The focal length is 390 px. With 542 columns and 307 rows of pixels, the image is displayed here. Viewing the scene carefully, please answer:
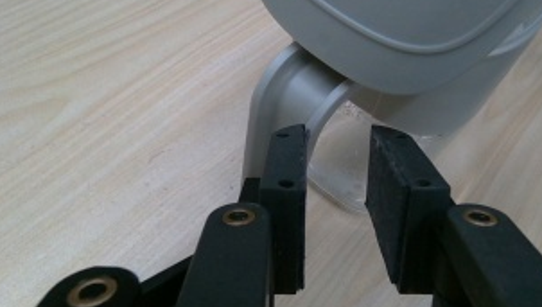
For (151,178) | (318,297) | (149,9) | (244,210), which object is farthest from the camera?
(149,9)

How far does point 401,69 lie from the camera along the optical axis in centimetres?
8.8

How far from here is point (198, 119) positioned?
210 mm

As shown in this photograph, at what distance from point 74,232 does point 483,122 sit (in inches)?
8.77

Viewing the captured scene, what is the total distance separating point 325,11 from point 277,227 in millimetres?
52

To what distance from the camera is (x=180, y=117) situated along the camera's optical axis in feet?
0.69

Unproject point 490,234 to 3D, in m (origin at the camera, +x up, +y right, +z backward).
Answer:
(-0.015, 0.040, -0.067)

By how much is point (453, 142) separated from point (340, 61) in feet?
0.47

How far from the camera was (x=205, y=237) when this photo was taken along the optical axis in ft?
0.23

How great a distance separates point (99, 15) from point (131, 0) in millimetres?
23

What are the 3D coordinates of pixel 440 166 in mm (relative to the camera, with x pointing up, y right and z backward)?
(-7, 92, -203)

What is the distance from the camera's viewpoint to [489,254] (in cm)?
6.2

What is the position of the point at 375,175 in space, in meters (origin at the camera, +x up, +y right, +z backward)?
(-0.006, 0.028, -0.102)

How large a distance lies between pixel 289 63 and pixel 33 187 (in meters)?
0.14

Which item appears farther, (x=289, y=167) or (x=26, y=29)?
(x=26, y=29)

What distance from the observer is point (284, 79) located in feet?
0.38

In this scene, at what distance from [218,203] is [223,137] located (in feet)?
0.12

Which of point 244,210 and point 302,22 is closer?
point 244,210

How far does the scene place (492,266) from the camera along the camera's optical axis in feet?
0.19

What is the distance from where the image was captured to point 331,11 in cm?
9.1

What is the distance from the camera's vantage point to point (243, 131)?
0.21 metres

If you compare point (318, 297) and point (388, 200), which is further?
point (318, 297)

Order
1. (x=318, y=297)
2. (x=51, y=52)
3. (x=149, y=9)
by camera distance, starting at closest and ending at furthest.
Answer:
(x=318, y=297) → (x=51, y=52) → (x=149, y=9)
